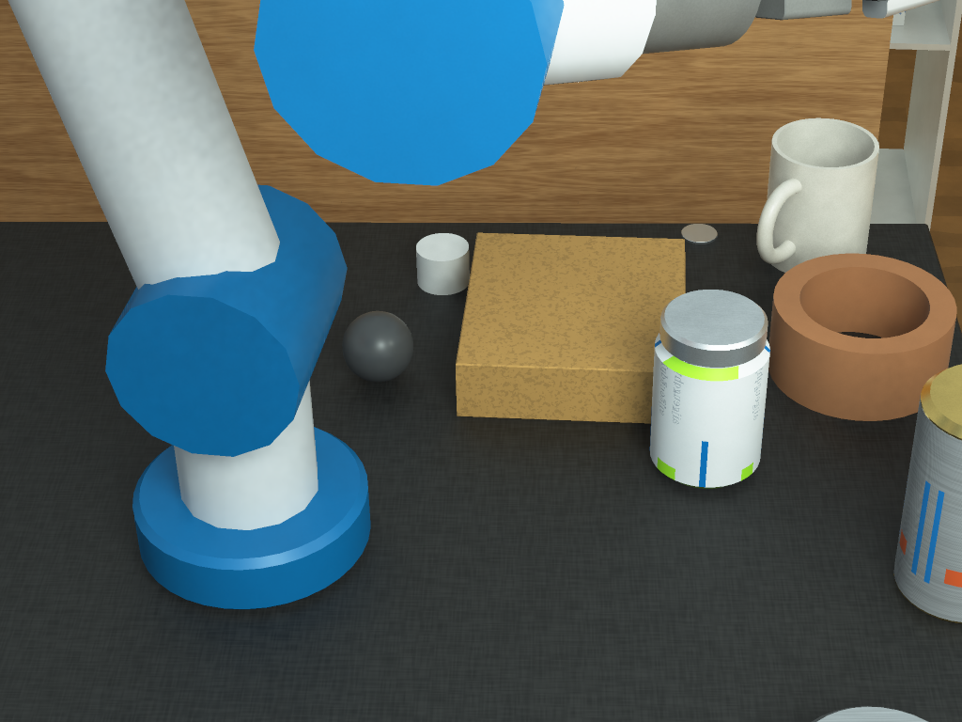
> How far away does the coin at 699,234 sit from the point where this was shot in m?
1.240 metres
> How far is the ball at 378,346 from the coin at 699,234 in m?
0.270 metres
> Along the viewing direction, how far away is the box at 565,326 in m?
1.090 metres
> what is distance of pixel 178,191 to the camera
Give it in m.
0.840 metres
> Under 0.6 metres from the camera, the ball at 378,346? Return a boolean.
False
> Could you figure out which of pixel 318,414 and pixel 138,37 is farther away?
Pixel 318,414
